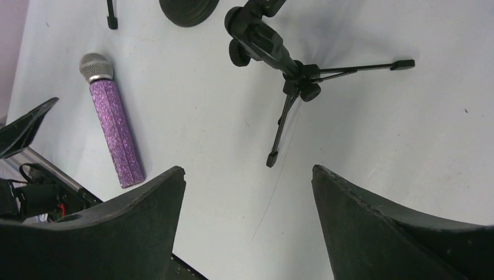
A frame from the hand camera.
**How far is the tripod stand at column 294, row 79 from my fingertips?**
Distance is 0.135 m.

